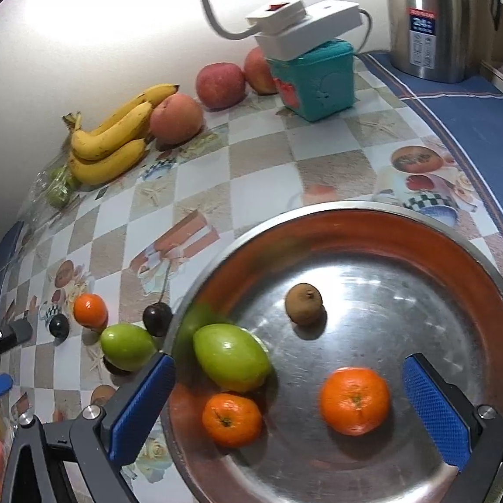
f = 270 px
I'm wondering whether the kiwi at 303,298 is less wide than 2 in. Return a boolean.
True
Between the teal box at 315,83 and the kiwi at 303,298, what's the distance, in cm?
Roughly 21.9 cm in a straight line.
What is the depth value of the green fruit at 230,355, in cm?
It's about 15.0 cm away.
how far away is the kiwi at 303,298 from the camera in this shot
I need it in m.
The camera is 0.165 m from the kiwi at 303,298.
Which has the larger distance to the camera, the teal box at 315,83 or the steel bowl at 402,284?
Looks like the teal box.
